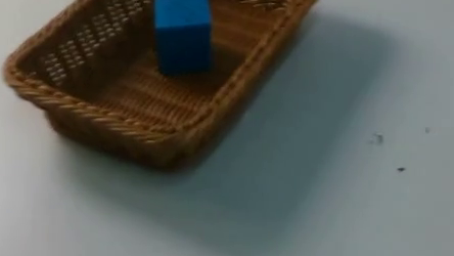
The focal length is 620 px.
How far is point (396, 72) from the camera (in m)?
0.584
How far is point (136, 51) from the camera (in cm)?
61.0
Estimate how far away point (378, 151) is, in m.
0.519
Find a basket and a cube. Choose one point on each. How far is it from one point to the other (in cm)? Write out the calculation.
Basket: pixel (114, 119), depth ≈ 46.5 cm
Cube: pixel (182, 31), depth ≈ 54.7 cm
Gap across the image ≈ 9.9 cm
Depth gap = 54.7 - 46.5 = 8.2 cm
Straight-line distance = √(gap across the image² + depth gap²) = √(9.9² + 8.2²) = 12.9 cm
